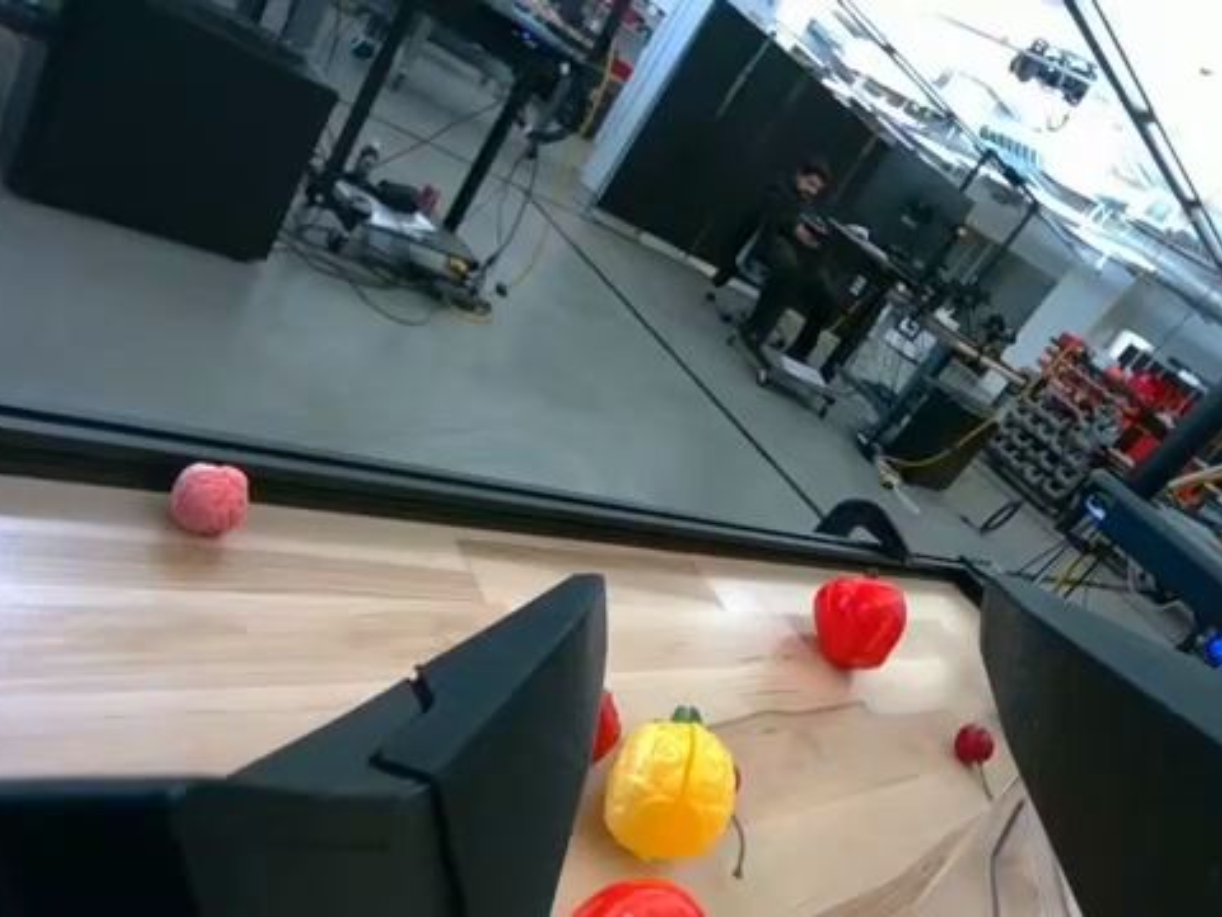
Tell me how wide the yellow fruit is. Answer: 0.045m
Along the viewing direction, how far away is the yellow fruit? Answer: 0.281m
